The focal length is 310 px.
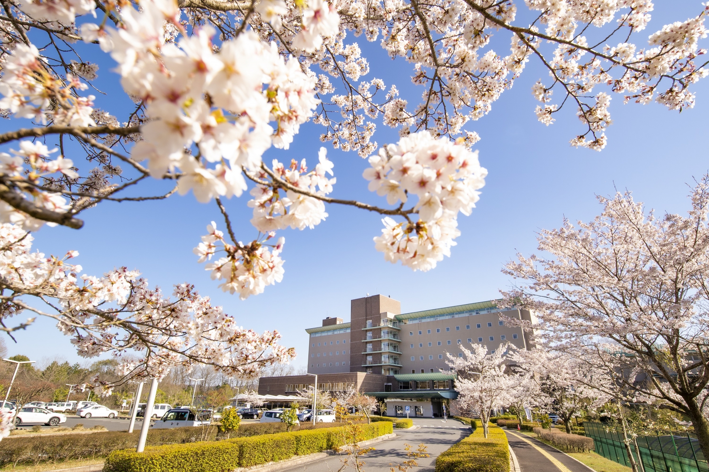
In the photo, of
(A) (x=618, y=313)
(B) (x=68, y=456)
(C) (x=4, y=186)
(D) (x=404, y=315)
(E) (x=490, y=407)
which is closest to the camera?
(C) (x=4, y=186)

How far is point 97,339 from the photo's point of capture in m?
3.72

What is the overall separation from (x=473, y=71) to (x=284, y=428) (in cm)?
1829

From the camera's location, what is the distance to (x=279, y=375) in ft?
164

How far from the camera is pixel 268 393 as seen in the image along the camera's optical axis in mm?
44875

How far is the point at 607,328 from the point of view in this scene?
5918 millimetres

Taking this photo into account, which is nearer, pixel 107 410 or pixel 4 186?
pixel 4 186

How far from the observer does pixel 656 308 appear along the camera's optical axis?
6242 millimetres

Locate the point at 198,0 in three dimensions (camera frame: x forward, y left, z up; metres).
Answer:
(3.01, 1.52, 2.30)

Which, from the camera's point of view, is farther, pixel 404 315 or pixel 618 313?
pixel 404 315

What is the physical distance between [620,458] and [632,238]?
461 inches

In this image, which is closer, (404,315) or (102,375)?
(102,375)

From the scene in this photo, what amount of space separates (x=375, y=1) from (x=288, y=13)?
1364mm

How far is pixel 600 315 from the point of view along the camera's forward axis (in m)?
6.72

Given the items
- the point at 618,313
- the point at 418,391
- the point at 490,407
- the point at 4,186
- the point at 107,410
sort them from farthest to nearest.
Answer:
the point at 418,391
the point at 107,410
the point at 490,407
the point at 618,313
the point at 4,186

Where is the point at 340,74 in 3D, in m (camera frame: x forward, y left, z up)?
(4.30, 0.19, 2.25)

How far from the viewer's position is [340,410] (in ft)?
25.2

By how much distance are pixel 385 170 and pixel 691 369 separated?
24.5 feet

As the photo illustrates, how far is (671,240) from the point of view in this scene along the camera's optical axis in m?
6.33

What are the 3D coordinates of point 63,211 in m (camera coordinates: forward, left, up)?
(1.43, 1.35, 0.11)

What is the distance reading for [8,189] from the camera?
1.02 meters

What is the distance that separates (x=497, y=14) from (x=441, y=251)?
3499 millimetres

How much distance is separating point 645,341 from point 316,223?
25.9 ft
